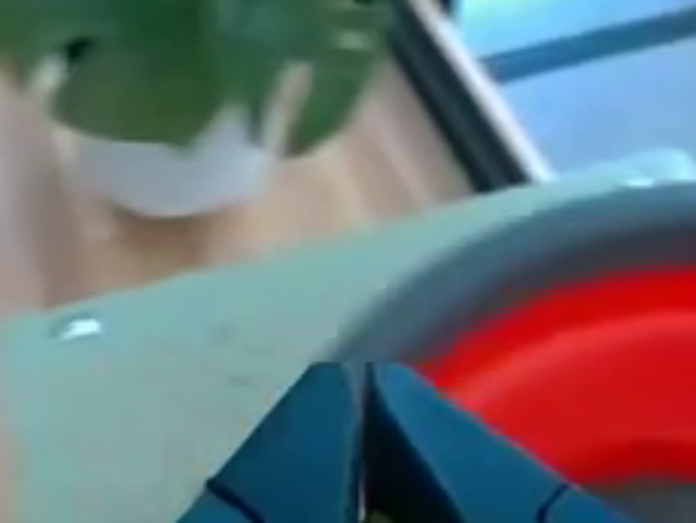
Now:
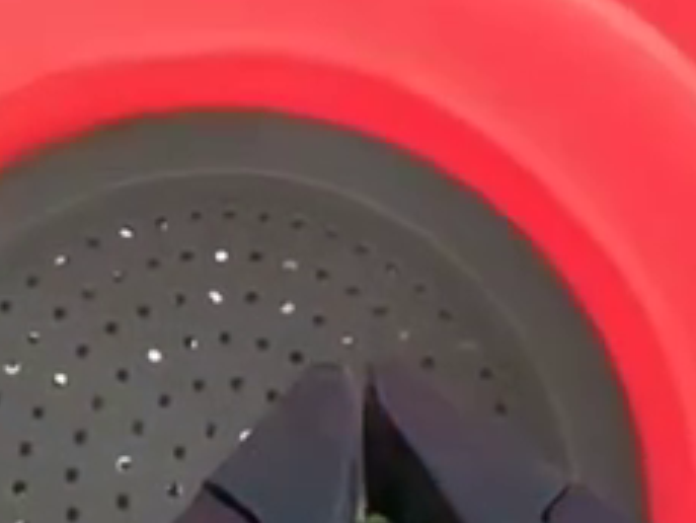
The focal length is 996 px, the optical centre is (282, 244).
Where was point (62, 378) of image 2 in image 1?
out of view
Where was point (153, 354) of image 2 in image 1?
out of view
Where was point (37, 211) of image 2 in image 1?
out of view
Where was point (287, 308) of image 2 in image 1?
out of view
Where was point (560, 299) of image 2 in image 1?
out of view
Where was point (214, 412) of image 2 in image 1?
out of view
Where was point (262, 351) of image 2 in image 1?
out of view
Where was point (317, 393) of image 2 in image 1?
on the gripper
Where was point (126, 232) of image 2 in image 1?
out of view
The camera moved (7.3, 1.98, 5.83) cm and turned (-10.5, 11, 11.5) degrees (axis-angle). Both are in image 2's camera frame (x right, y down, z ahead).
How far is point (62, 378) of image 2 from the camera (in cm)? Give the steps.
Match in image 1: out of view, so can't triangulate
Depth ≈ 17.6 cm
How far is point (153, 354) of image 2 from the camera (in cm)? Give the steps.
Match in image 1: out of view, so can't triangulate
Depth ≈ 18.0 cm
